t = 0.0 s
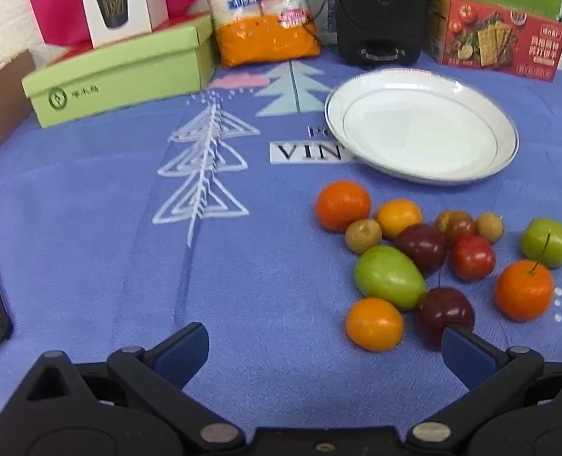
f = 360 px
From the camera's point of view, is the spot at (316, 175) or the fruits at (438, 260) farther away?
The spot at (316, 175).
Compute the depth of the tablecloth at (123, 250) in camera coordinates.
266 millimeters.
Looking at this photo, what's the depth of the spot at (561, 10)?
438 millimeters.
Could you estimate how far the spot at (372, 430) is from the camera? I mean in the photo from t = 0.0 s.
58 millimeters.
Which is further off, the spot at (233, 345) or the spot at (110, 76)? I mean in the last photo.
The spot at (110, 76).
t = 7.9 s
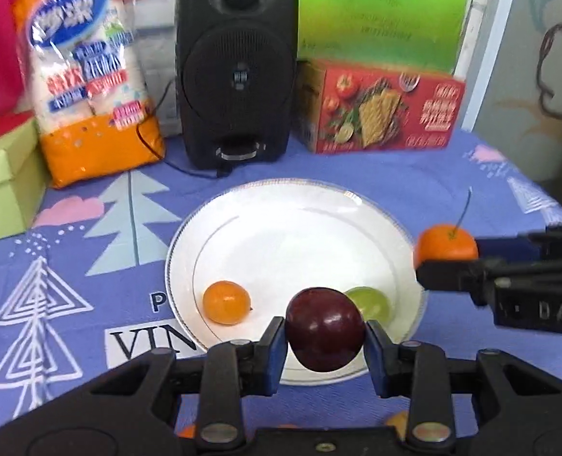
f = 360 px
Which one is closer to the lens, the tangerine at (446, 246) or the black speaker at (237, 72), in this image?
The tangerine.
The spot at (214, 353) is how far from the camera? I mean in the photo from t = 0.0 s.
203 millimeters.
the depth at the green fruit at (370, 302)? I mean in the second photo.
234 millimeters.
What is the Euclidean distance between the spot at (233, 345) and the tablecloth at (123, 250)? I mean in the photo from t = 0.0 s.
125 millimeters.
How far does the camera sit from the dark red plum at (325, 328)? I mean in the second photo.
130 millimeters.
